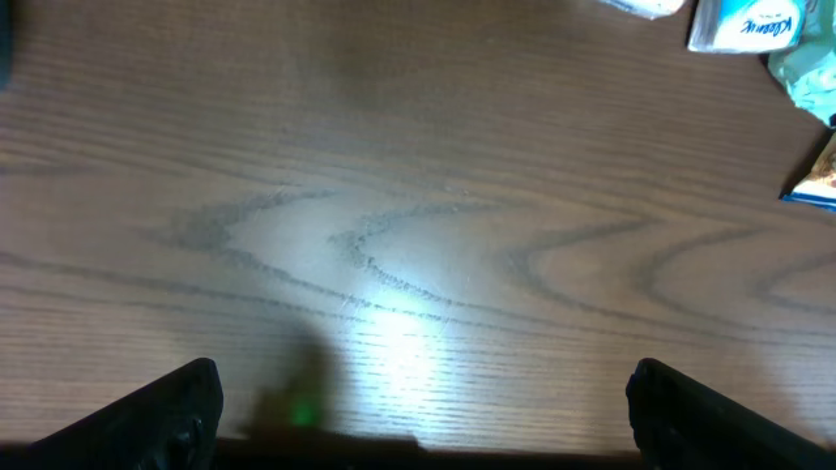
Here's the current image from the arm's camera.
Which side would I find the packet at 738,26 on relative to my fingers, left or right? right
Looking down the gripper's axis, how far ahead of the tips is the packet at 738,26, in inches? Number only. 7.4
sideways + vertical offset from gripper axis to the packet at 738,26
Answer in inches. 6.9 right, then 2.9 up
